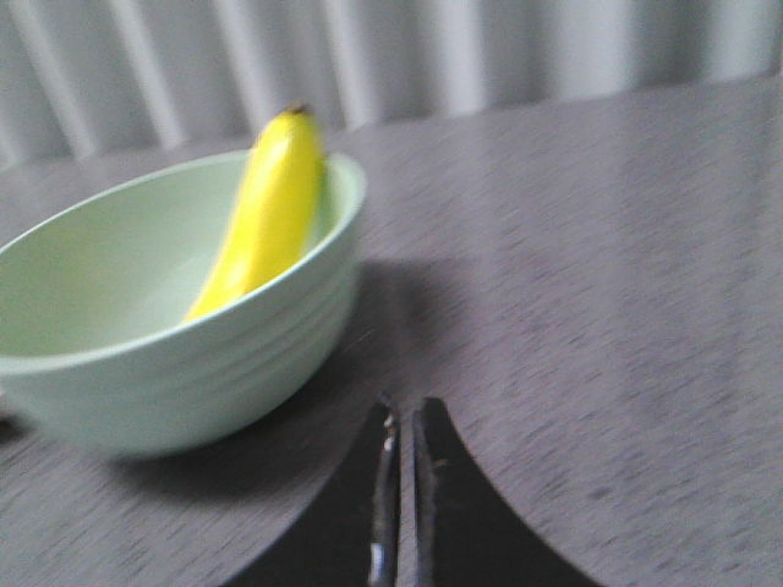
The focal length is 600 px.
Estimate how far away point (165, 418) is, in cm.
24.3
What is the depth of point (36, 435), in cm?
33.5
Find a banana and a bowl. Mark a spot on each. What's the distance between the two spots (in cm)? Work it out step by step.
Banana: pixel (273, 214), depth ≈ 33.0 cm
Bowl: pixel (104, 367), depth ≈ 21.7 cm
Difference in the image plane ≈ 7.7 cm
Depth difference = 33.0 − 21.7 = 11.3 cm
Distance = √(difference in the image plane² + depth difference²) = √(7.7² + 11.3²) = 13.7 cm
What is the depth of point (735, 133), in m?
0.490
